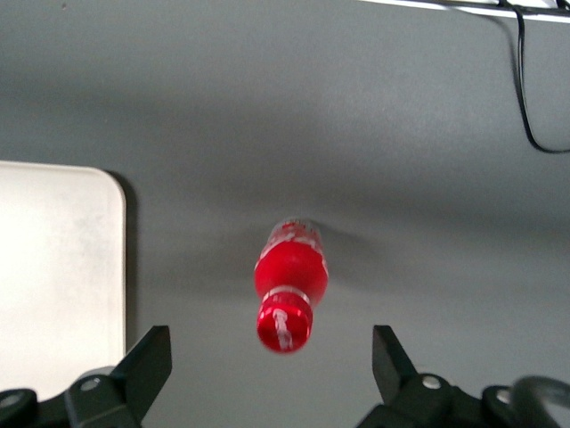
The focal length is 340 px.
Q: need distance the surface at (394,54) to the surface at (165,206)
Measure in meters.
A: Approximately 0.264 metres
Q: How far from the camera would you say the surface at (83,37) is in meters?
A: Approximately 0.321 metres
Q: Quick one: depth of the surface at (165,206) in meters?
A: Approximately 0.343 metres
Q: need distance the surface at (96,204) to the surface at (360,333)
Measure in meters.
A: Approximately 0.299 metres
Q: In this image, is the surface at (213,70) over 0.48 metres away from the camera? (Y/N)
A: N
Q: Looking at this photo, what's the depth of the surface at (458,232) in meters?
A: Approximately 0.340 metres
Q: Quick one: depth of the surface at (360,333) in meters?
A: Approximately 0.357 metres
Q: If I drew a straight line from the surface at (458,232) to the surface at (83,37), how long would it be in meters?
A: Approximately 0.408 metres
